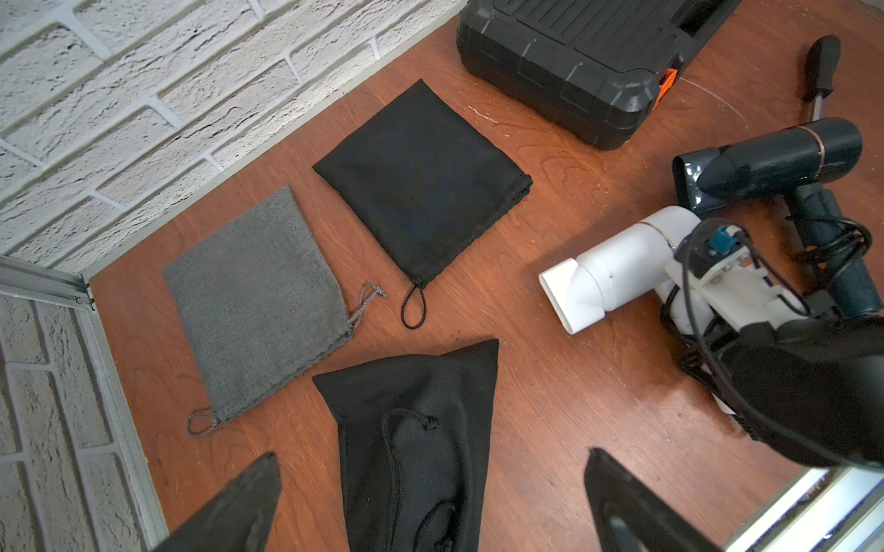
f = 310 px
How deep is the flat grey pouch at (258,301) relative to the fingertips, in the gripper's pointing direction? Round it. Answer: 29 centimetres
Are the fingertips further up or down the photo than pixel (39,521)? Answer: up
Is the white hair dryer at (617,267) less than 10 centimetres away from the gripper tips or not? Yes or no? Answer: no
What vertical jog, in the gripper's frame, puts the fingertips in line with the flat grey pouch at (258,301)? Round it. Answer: 11 centimetres down
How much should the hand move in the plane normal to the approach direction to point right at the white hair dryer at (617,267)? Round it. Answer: 19 centimetres right, 4 centimetres down
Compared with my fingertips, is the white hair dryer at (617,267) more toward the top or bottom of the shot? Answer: top
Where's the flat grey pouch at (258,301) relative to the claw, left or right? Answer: left
